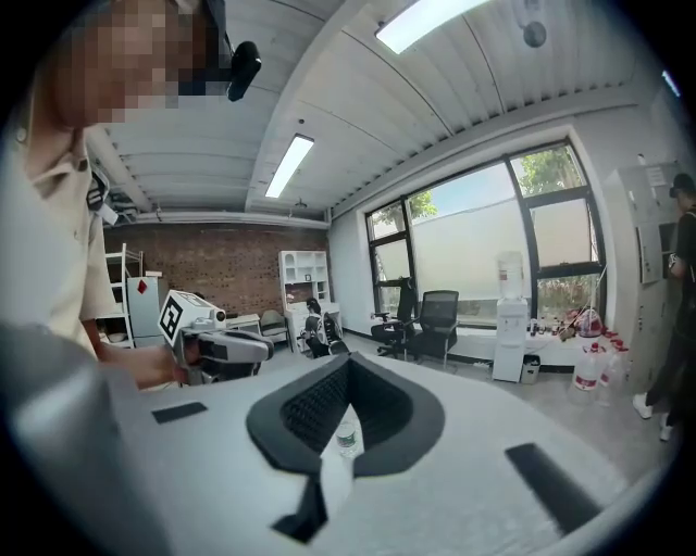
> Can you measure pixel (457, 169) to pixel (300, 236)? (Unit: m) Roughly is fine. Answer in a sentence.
They're about 3.4m apart.
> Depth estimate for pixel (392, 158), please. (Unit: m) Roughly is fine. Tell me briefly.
Around 2.1m.
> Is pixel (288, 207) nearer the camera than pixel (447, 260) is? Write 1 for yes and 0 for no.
0
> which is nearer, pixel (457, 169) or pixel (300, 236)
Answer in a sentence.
Pixel (457, 169) is closer to the camera.
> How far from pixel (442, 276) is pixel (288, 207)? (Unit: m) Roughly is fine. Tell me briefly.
Straight line: 3.4m.
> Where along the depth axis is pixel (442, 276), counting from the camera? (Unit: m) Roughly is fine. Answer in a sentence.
It's about 2.4m away.
